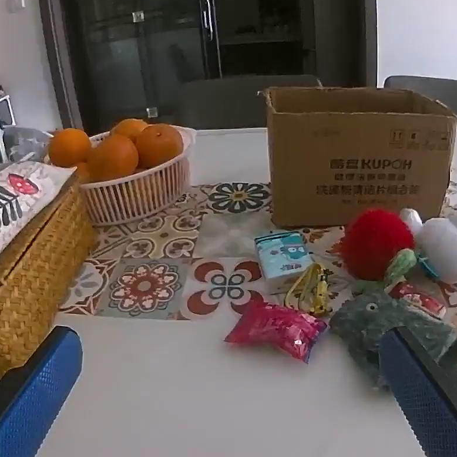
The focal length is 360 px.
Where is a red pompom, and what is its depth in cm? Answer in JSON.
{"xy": [379, 234], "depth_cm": 33.0}
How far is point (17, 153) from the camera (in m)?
1.60
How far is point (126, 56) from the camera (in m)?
1.60
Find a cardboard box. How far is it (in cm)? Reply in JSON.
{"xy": [346, 151], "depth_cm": 39.2}
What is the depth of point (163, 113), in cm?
175.8
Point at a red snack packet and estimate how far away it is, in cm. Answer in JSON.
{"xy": [281, 326], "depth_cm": 29.0}
